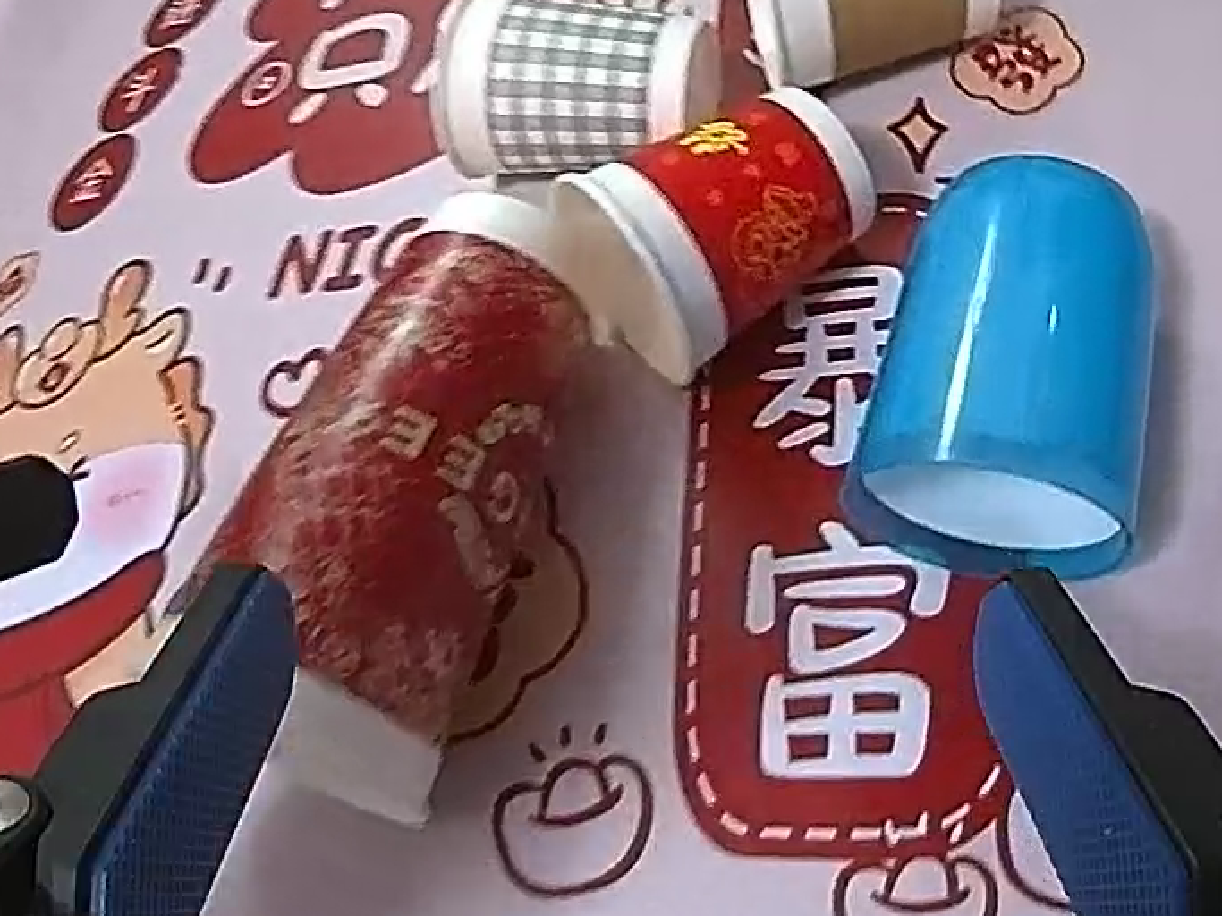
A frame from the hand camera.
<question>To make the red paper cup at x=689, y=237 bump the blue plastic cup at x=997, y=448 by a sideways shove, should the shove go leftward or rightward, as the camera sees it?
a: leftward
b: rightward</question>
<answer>b</answer>
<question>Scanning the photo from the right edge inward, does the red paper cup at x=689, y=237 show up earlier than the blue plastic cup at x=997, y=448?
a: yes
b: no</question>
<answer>b</answer>
